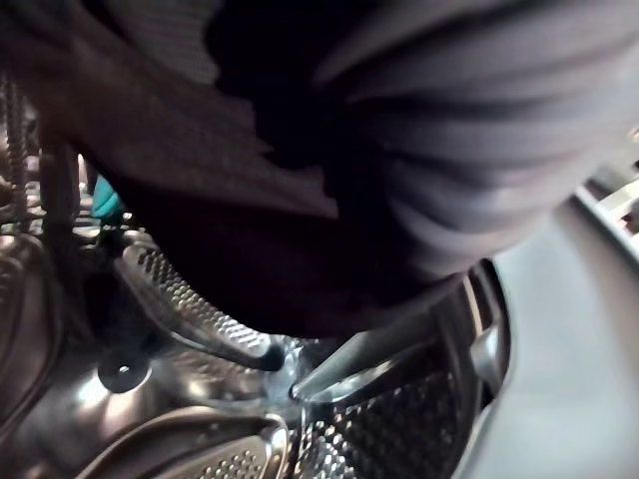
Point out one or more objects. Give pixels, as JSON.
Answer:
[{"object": "dark garment", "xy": [251, 200]}, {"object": "shiny perforated drum", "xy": [200, 420]}]

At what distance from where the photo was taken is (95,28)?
0.066m

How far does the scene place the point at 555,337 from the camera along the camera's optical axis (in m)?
0.091

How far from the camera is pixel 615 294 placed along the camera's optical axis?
10.5 cm

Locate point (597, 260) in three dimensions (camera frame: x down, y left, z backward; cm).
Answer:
(0.1, -9.7, -11.2)

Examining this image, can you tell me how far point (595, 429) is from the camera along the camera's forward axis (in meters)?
0.079

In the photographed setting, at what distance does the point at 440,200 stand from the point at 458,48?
27 millimetres

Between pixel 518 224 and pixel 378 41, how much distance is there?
47mm

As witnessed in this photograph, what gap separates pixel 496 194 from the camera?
2.38 inches

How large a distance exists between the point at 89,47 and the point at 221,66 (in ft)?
0.109

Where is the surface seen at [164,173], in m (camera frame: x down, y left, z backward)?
(-0.022, 0.043, -0.083)

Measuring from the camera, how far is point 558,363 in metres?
0.086

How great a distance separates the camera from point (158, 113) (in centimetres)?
7.3

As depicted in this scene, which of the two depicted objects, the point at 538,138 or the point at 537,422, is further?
the point at 537,422

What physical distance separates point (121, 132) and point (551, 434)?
0.428ft

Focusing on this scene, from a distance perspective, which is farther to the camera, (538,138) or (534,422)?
(534,422)

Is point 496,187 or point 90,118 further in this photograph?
point 90,118

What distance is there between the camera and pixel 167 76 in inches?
2.62
